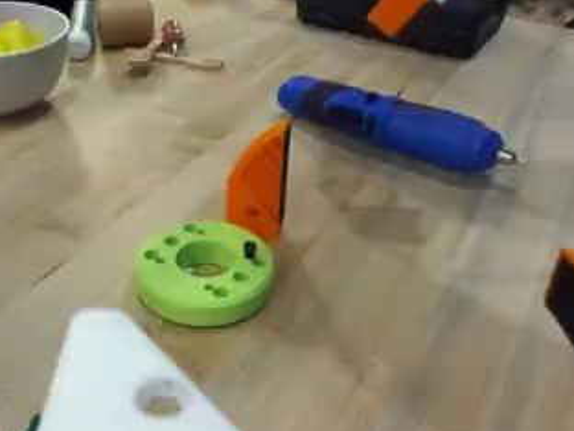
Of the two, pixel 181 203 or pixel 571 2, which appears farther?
pixel 571 2

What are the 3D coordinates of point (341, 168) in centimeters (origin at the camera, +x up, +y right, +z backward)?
(3.9, 4.5, -56.7)

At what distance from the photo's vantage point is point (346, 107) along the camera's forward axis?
592mm

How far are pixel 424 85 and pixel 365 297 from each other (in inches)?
14.07

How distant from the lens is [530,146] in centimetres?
62.3

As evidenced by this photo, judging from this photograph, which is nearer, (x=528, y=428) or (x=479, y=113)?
(x=528, y=428)

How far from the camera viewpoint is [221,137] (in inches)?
23.61

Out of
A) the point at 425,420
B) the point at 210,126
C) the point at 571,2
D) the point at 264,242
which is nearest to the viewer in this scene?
the point at 425,420

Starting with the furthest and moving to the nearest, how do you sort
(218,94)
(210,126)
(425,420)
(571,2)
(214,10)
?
(571,2) > (214,10) > (218,94) > (210,126) > (425,420)

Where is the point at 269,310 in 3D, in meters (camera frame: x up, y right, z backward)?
(-0.059, -0.011, -0.416)

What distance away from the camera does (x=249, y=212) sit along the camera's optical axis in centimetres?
45.3

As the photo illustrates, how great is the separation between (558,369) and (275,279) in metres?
0.18

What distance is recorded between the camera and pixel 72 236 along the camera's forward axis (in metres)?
0.46

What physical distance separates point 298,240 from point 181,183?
4.52 inches

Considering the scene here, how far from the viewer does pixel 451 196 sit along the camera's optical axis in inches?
21.41

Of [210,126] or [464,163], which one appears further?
[210,126]

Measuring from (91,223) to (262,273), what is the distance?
0.15 meters

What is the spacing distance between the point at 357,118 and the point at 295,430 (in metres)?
0.32

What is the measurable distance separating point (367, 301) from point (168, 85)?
14.12 inches

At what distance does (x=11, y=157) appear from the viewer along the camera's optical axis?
1.793ft

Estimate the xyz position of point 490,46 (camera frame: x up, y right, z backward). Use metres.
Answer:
(0.202, 0.244, -0.830)

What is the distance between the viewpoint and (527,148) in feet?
2.03

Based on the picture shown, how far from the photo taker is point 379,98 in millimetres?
590
